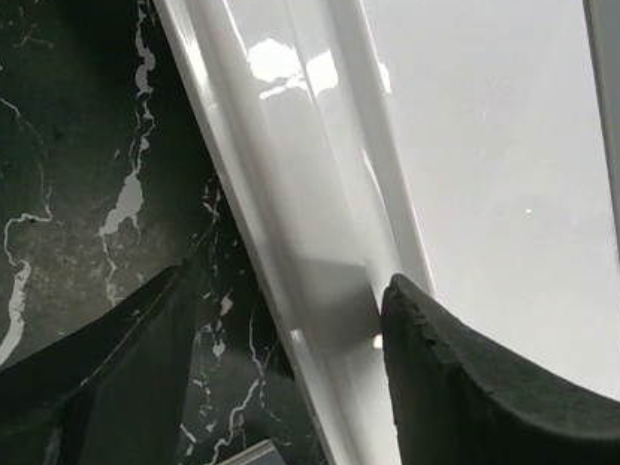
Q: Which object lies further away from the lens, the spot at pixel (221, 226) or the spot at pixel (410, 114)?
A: The spot at pixel (221, 226)
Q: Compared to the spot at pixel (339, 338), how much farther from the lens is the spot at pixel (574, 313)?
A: Approximately 2.8 centimetres
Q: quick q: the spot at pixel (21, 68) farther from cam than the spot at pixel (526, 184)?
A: Yes
